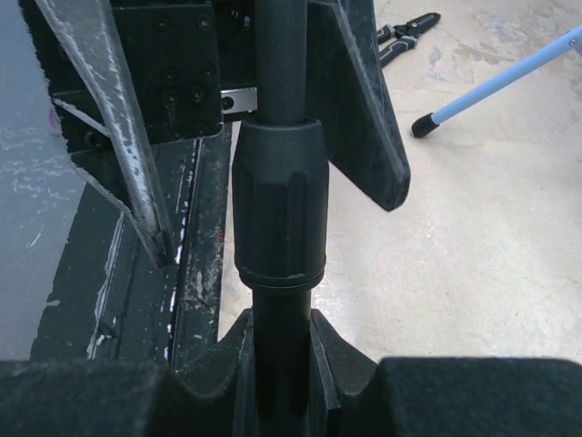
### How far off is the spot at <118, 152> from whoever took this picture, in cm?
9.4 centimeters

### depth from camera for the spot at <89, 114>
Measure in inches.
5.3 inches

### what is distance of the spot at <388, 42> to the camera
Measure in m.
0.535 meters

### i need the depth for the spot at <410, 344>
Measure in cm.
31.4 centimeters

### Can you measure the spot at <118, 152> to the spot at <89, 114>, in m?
0.052 meters

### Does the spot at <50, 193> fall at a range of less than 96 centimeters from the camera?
yes

